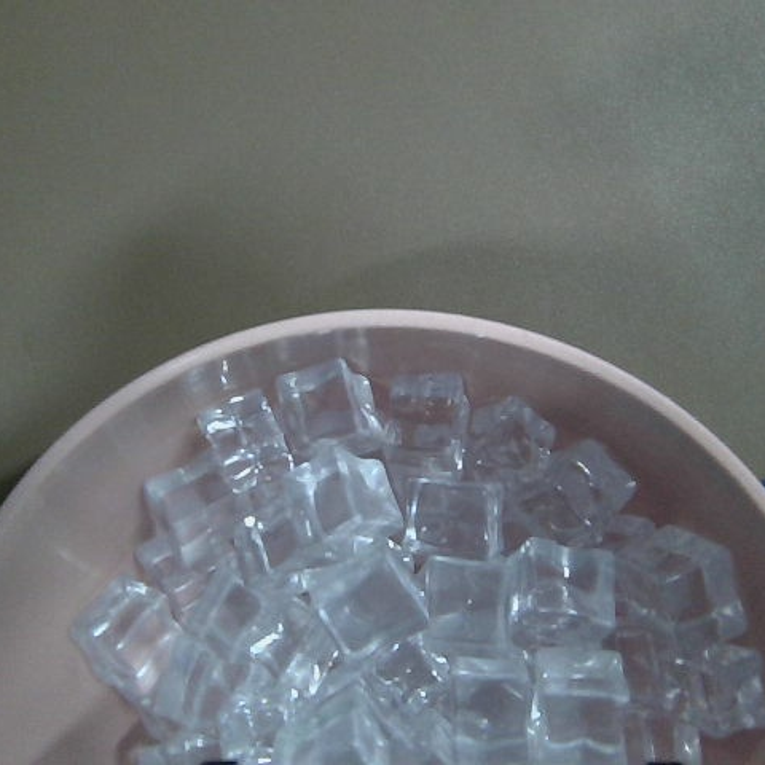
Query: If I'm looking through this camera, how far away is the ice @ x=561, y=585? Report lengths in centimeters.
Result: About 19.4 cm
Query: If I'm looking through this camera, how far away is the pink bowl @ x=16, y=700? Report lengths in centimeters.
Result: About 18.5 cm
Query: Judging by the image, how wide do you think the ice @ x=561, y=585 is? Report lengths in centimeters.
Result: About 2.7 cm
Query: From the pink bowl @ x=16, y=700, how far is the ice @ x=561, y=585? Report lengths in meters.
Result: About 0.142 m
